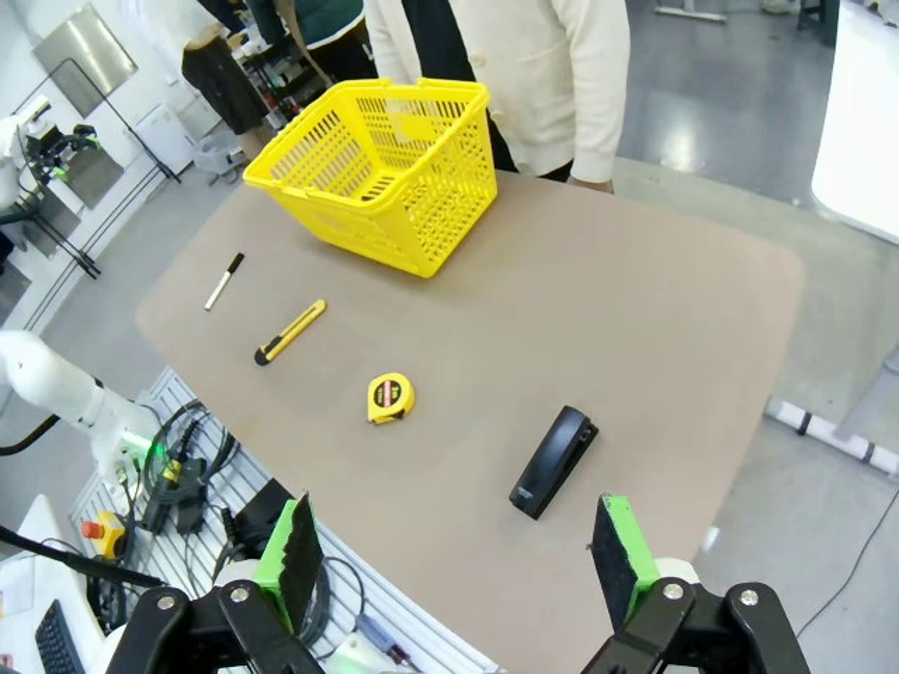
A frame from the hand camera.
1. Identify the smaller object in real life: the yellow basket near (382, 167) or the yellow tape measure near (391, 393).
the yellow tape measure
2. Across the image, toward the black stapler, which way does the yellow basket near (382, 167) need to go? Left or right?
right
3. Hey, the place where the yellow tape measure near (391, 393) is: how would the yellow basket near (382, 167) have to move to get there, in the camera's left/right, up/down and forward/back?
right: 2.1 in, down: 15.6 in, back: 10.9 in
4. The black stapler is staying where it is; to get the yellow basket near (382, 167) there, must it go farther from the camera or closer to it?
closer
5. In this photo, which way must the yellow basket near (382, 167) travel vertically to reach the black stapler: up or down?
down
